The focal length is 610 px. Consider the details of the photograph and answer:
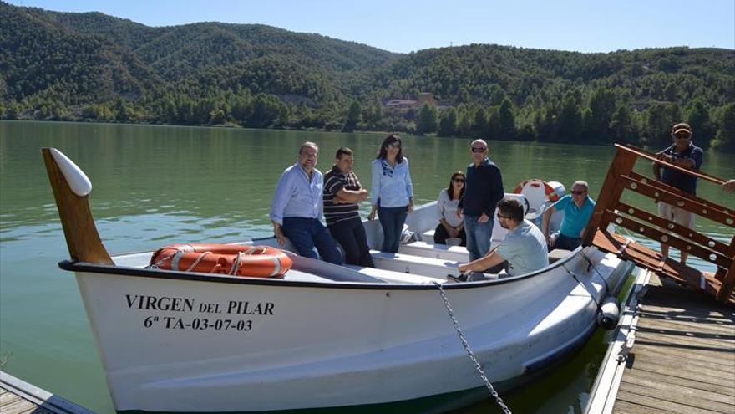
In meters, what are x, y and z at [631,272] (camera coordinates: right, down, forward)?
(4.31, 1.06, 9.87)

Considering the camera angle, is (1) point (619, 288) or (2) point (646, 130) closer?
(1) point (619, 288)

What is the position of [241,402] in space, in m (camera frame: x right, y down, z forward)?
(-0.92, 1.42, 4.41)

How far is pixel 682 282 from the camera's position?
22.1ft

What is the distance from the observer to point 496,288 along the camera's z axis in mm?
5160

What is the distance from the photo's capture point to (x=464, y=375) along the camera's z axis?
4.91 meters

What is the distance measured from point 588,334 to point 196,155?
31991mm

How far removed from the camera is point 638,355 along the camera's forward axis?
518 centimetres

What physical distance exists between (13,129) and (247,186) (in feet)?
198

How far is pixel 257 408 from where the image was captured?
14.6ft

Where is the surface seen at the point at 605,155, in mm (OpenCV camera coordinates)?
(21867, -4765, 55719)

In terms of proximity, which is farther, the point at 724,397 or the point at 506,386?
the point at 506,386

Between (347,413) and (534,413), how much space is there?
6.70 feet

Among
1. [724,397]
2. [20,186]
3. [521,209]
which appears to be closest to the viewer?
[724,397]

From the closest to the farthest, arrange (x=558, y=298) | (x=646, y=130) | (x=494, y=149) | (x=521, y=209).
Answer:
(x=521, y=209) < (x=558, y=298) < (x=494, y=149) < (x=646, y=130)

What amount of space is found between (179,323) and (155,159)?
29.5 metres

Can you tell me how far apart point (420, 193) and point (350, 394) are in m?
17.2

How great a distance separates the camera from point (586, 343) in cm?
661

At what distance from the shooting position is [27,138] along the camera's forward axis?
49281 millimetres

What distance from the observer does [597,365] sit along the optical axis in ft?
22.5

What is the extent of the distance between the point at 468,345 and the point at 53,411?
9.95ft

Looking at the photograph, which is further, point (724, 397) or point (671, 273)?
point (671, 273)

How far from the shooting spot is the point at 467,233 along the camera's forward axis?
6.94 meters
